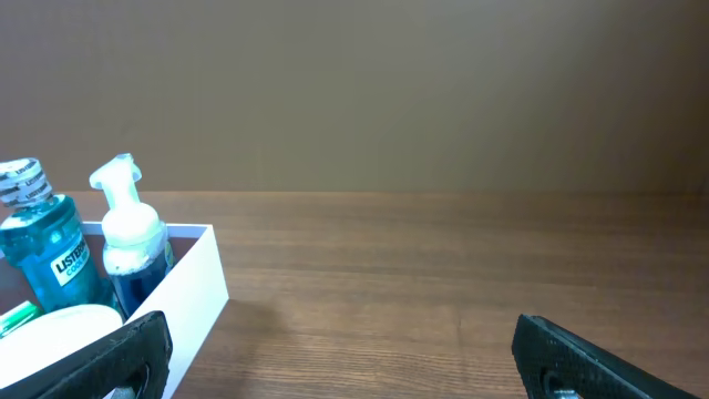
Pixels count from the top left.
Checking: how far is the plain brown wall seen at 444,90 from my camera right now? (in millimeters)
About 554 mm.
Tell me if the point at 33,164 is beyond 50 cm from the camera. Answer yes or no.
No.
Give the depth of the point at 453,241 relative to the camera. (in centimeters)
About 48.5 cm.
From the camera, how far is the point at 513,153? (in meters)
About 0.591 m.
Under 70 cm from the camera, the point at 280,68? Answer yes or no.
Yes.
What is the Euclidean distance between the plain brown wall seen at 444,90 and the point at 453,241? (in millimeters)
About 235 mm.
